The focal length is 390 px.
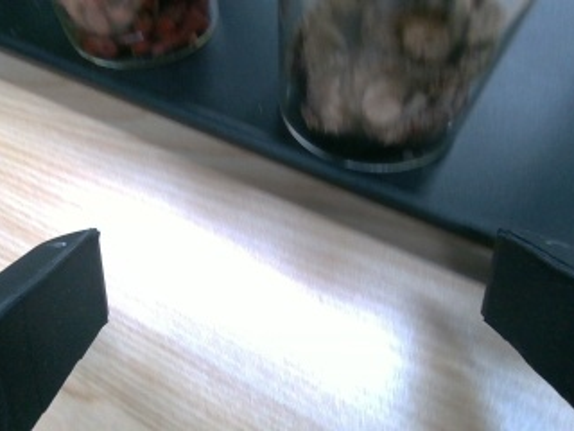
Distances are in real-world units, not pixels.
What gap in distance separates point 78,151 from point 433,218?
0.13 metres

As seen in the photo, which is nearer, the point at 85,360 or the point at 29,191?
the point at 85,360

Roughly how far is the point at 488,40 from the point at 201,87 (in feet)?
0.31

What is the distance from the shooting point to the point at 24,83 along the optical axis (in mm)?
161

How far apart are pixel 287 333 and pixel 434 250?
0.174 feet

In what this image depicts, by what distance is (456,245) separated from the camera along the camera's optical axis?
126 millimetres

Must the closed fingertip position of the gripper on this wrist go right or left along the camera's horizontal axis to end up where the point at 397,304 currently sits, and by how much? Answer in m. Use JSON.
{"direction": "right", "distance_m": 0.031}

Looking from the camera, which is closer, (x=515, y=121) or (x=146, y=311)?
(x=146, y=311)

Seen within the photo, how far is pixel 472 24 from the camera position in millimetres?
92

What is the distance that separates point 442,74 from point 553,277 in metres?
0.06

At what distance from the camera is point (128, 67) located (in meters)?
0.15

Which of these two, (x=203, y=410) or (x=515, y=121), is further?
(x=515, y=121)

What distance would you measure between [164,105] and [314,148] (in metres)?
0.06

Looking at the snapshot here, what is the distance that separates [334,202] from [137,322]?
0.240 feet

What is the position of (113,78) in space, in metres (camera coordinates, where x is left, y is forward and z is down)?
(0.067, 0.145, -0.053)

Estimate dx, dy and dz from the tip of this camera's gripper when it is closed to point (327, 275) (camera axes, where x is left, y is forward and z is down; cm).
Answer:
(-1.1, 0.7, 1.2)

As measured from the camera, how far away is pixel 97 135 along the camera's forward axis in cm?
14.7

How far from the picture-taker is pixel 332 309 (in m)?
0.12

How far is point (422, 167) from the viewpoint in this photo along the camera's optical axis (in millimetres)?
129

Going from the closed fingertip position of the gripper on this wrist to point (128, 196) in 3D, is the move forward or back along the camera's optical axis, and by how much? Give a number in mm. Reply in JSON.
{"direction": "forward", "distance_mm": 20}

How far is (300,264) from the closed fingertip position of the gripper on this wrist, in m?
0.01

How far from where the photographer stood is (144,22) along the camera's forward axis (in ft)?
0.45

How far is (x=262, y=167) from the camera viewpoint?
140 mm

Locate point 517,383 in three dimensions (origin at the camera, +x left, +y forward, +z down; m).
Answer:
(-0.060, 0.106, 0.044)

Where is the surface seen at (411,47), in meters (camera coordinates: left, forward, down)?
(-0.029, 0.094, -0.040)
